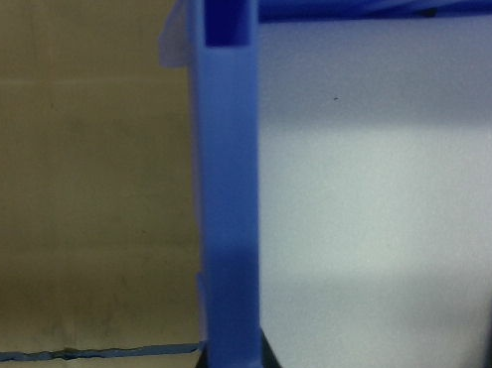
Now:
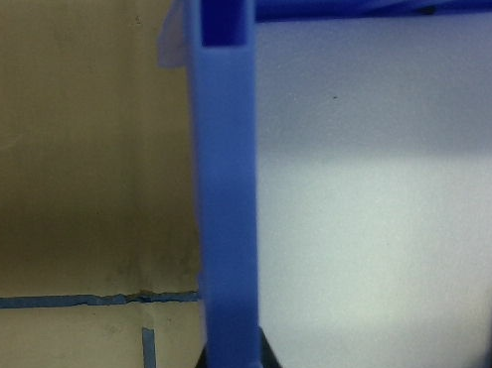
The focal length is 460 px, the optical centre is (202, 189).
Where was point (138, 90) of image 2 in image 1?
[56, 170]
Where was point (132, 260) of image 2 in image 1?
[56, 321]
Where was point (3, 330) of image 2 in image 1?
out of view
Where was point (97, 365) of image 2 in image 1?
out of view
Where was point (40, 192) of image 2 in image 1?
out of view
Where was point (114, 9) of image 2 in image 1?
[30, 96]
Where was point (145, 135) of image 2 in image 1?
[64, 211]
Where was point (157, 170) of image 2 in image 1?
[77, 242]
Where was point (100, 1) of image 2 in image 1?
[16, 88]
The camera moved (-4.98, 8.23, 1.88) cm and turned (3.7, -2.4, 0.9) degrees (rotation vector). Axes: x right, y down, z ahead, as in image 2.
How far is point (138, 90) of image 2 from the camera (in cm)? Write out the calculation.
Match in image 1: (56, 170)
Lens distortion: small
Corrected for the turn = (56, 170) rotated by (-3.7, 2.4, -0.9) degrees = (77, 202)
Disparity in y = 202 - 90 = 112 px
Pixels from centre = 202 - 189 = 13 px
Depth = (focal length * move down - pixels from centre * move ahead) / disparity = (460 * 8.23 - 13 * 1.88) / 112 = (3785.8 - 24.44) / 112 = 3761.36 / 112 = 33.6 cm
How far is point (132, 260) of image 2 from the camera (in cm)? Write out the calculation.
Match in image 1: (56, 321)
Lens distortion: small
Corrected for the turn = (56, 321) rotated by (-3.7, 2.4, -0.9) degrees = (76, 354)
Disparity in y = 354 - 260 = 94 px
Pixels from centre = 354 - 189 = 165 px
Depth = (focal length * move down - pixels from centre * move ahead) / disparity = (460 * 8.23 - 165 * 1.88) / 94 = (3785.8 - 310.2) / 94 = 3475.6 / 94 = 37.0 cm
